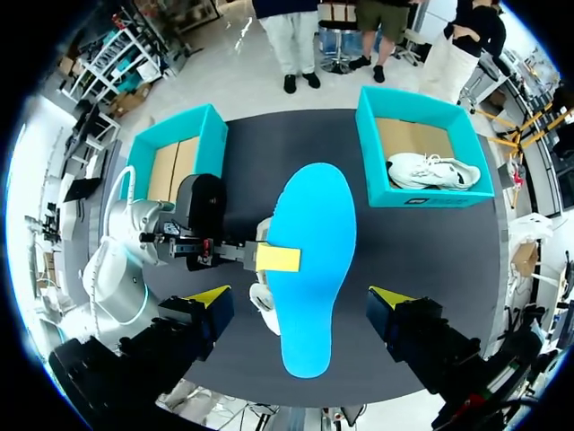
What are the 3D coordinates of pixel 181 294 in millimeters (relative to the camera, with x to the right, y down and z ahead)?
(-388, 236, 489)

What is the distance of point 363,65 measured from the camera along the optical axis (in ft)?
4.843

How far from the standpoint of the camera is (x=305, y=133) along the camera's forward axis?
0.517 metres

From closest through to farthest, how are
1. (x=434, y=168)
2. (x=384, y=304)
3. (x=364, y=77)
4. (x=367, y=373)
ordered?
(x=384, y=304), (x=434, y=168), (x=367, y=373), (x=364, y=77)

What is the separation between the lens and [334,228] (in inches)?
6.99

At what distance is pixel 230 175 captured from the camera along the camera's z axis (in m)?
0.520

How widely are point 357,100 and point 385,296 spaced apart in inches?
70.64

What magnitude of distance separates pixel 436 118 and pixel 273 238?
25.51 inches

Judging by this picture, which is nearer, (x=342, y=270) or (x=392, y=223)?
(x=342, y=270)

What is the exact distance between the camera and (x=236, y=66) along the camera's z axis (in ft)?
5.242

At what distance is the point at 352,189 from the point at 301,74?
5.620ft

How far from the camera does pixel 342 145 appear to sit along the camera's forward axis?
503mm

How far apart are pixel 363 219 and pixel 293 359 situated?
0.374 meters

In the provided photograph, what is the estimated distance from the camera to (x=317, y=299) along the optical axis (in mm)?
175

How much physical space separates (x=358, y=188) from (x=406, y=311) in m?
0.444

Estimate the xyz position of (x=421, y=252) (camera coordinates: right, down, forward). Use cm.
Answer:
(33.1, 8.8, 44.2)

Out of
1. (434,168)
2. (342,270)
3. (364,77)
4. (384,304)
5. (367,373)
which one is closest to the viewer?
(384,304)

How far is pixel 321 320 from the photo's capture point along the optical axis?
0.580 ft

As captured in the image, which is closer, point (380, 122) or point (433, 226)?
point (433, 226)

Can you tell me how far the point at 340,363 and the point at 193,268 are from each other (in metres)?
0.482

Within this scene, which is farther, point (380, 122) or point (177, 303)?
point (380, 122)

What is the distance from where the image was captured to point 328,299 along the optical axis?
0.174 meters

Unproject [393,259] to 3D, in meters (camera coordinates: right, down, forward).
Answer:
(0.242, 0.102, 0.448)
